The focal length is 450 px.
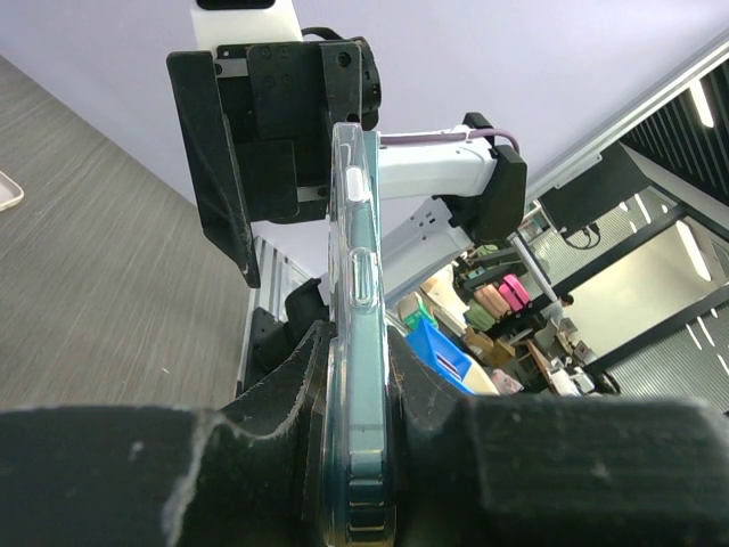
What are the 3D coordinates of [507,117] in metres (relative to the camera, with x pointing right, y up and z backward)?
(0.254, 0.283, -0.796)

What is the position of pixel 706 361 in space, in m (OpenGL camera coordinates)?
(2.988, -0.751, -3.872)

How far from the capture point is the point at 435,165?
427mm

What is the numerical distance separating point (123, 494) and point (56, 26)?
32.38 inches

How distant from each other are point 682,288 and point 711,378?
89.1 centimetres

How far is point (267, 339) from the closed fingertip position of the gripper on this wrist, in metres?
0.518

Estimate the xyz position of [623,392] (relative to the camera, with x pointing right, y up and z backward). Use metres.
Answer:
(2.358, -1.064, -4.049)

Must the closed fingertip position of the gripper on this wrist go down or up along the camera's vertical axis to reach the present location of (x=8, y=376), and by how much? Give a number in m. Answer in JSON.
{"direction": "down", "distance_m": 0.065}

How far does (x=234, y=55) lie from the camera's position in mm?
240

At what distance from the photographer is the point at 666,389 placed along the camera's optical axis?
154.75 inches

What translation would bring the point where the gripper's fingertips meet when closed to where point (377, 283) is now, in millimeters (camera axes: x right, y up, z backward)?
(6, 16, 39)

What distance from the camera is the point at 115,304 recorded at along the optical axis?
19.68 inches

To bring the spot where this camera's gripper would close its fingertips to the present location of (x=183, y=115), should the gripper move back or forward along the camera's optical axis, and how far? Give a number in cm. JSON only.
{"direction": "forward", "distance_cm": 7.3}

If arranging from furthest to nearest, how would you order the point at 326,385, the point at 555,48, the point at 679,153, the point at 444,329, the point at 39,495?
the point at 679,153
the point at 444,329
the point at 555,48
the point at 326,385
the point at 39,495

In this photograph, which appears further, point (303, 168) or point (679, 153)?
point (679, 153)

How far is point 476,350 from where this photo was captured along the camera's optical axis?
4056 mm

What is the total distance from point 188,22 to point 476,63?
1.482 ft

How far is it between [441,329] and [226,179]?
56.54 inches

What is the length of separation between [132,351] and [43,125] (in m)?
0.347

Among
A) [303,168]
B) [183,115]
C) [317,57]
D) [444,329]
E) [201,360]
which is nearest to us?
[183,115]

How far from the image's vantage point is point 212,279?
0.674 metres

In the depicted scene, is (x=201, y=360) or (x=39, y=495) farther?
(x=201, y=360)

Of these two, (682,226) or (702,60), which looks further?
(682,226)

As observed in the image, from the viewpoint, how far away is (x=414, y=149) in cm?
42.4

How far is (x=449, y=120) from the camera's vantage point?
0.784 metres

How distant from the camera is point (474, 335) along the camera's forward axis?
397.0 centimetres

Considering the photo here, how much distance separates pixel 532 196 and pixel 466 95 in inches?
9.84
